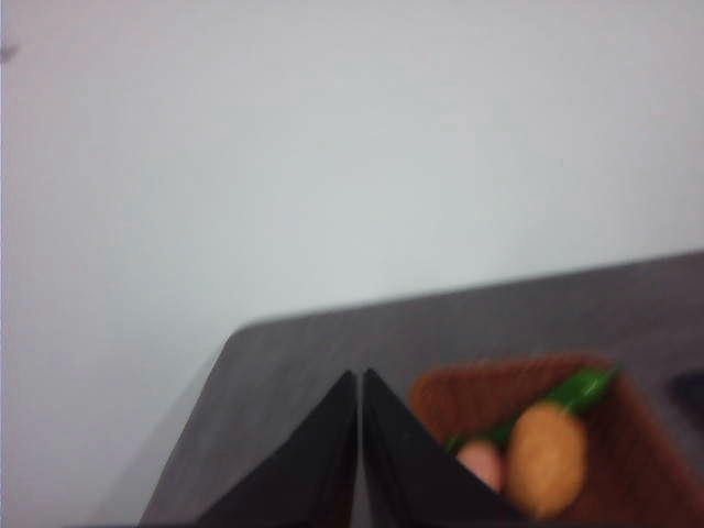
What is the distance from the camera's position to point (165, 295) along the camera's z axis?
0.77 metres

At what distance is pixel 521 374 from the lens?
490mm

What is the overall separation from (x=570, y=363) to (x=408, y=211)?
1.100 feet

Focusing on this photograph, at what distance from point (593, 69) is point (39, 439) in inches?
40.66

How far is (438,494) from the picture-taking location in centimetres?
7.3

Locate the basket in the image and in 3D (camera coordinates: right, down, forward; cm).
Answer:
[627,463], at (21.4, 16.0, 40.2)

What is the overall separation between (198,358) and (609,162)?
69.5 centimetres

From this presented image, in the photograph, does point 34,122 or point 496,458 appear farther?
point 34,122

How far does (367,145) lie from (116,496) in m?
0.76

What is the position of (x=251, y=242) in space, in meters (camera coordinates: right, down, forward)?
(-0.163, -0.033, 0.748)

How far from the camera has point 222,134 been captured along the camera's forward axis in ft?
2.25

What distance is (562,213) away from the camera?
0.74 m

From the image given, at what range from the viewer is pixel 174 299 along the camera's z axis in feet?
2.54

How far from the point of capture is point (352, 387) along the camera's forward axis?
11.3 centimetres

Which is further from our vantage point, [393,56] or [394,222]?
[394,222]

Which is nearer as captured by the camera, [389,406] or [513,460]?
[389,406]

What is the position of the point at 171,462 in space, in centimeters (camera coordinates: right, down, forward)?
(-21.1, 22.1, 55.9)

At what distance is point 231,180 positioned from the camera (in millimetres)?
710
